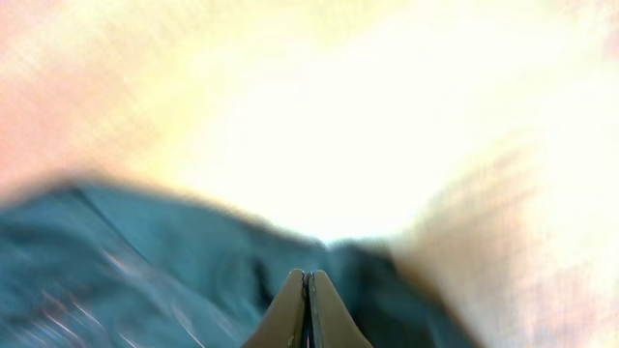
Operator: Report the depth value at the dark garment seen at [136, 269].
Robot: The depth is 21.3cm.
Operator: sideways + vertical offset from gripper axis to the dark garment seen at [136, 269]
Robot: Go 11.6cm left and 7.7cm down.
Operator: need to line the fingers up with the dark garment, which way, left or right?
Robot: Left!
